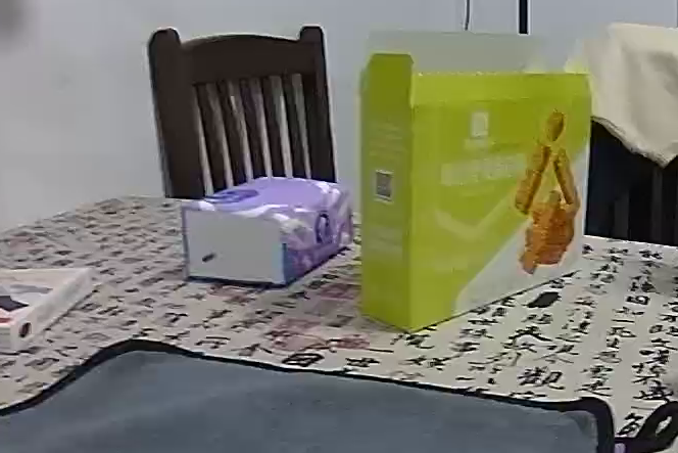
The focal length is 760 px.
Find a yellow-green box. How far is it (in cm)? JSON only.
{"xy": [472, 162], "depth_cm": 49.6}
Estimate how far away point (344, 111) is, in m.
1.481
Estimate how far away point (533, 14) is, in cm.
185.6
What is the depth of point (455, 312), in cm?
53.2
